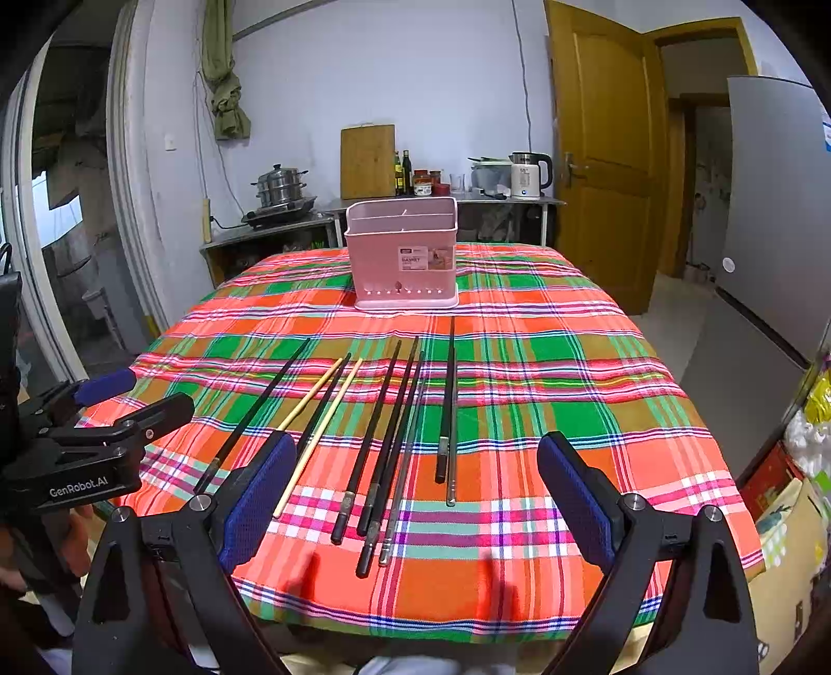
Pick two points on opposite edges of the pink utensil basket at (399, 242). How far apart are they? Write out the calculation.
Actual size ≈ 14.0 cm
Opposite edges: (349, 255), (454, 252)
Size in the image = √((454 - 349)² + (255 - 252)²) = 105 px
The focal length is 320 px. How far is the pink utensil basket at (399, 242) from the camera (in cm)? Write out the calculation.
Depth = focal length · actual size / size in the image = 320 · 14.0 / 105 = 42.7 cm
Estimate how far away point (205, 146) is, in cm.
118.9
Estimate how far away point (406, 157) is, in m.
1.588
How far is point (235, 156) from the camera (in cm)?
150.8
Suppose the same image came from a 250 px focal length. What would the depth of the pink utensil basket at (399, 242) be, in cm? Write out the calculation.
Depth = focal length · actual size / size in the image = 250 · 14.0 / 105 = 33.3 cm
